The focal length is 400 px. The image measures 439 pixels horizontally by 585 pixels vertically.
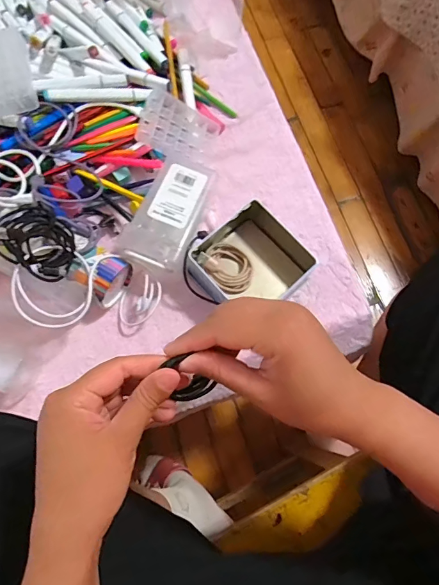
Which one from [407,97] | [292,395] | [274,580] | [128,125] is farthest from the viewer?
[407,97]

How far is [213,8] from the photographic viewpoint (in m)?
0.653

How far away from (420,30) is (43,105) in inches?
34.01

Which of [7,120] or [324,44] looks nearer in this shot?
[7,120]

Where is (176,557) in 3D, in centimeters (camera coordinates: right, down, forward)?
(-4.1, 25.2, 38.4)

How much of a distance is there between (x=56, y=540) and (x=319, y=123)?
4.020 feet

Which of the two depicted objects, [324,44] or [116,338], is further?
[324,44]

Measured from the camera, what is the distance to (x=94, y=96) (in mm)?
551

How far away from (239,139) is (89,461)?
1.637 feet

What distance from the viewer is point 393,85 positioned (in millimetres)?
1071

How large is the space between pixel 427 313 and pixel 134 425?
14.33 inches

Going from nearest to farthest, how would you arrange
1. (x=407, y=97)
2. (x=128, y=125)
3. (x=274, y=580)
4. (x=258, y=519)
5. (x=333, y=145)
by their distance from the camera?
(x=274, y=580)
(x=258, y=519)
(x=128, y=125)
(x=407, y=97)
(x=333, y=145)

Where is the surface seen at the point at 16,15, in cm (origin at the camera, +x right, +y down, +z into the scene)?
(-30.1, -41.0, 59.7)

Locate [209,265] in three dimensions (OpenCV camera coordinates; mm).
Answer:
(-13, -35, 526)

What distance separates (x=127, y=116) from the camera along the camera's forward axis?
22.34 inches

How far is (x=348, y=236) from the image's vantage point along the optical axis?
111.7cm

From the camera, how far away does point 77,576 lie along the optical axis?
223mm

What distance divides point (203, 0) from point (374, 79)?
2.044 ft

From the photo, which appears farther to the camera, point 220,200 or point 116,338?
point 220,200

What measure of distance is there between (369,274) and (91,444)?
0.977 metres

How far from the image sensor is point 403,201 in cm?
110.8

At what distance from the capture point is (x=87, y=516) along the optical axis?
23.0cm

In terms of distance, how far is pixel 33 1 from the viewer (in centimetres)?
61.1
